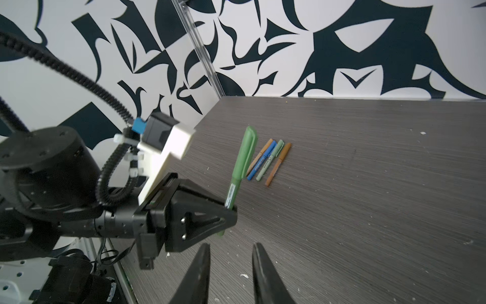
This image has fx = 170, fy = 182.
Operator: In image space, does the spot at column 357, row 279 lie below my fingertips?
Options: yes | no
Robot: yes
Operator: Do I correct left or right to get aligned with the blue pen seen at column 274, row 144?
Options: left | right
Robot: right
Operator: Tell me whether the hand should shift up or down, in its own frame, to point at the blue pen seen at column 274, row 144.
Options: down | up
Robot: down
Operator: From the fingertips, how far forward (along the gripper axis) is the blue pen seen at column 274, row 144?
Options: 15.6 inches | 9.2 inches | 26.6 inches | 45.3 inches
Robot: 15.6 inches
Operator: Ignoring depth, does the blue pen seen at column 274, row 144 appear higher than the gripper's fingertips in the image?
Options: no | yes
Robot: yes
